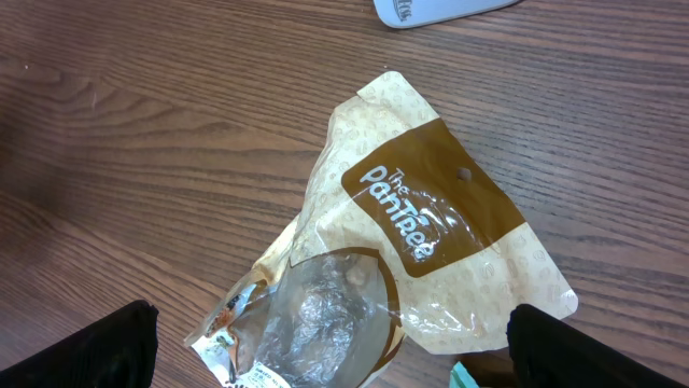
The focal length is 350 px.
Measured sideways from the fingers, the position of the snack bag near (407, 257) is 3.2 cm to the right.
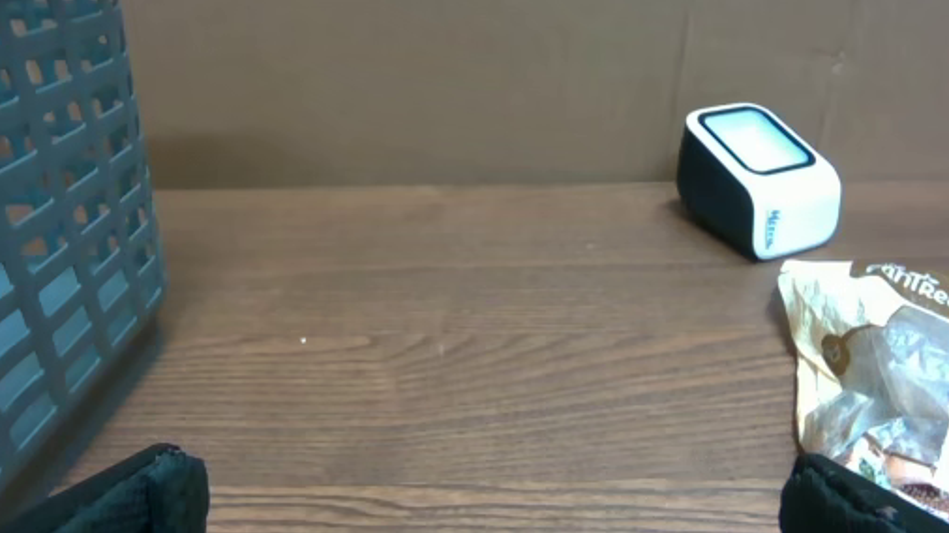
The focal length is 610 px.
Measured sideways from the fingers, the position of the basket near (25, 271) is 19.5 cm to the left.
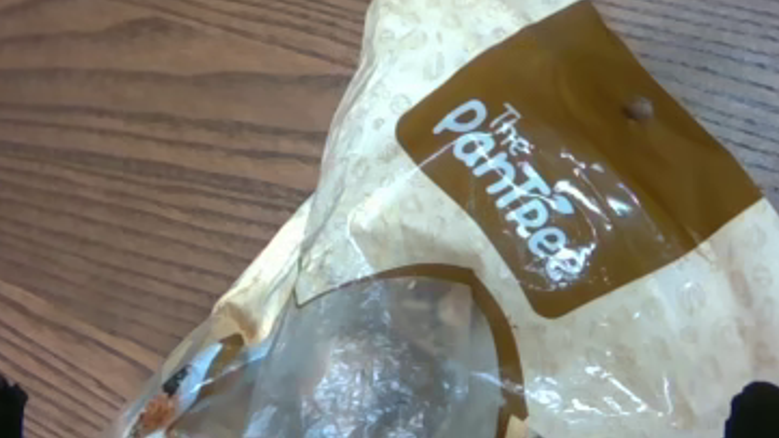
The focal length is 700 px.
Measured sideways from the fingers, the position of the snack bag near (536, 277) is 3.5 cm to the right.
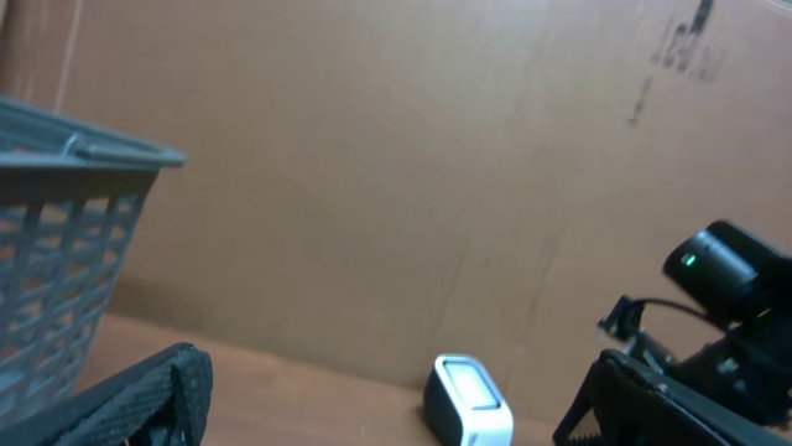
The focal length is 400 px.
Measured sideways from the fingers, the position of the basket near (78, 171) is 18.3 cm to the left.
